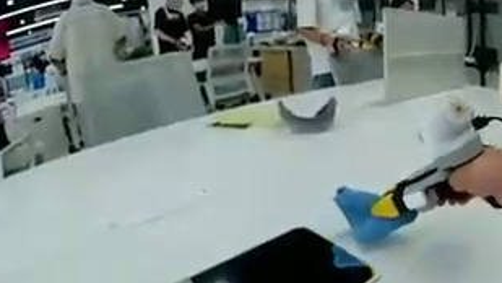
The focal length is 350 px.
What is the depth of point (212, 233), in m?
0.56
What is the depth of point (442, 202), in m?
0.41
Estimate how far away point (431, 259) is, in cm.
44.6
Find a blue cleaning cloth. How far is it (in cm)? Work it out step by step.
Location: (369, 230)
Edges: (335, 199), (394, 230)
Size in the image = √((394 − 335)² + (230 − 199)²) = 67 px
Real size ≈ 9.8 cm
Distance from the camera = focal length × real size / size in the image = 350 × 9.8 / 67 = 51.2 cm
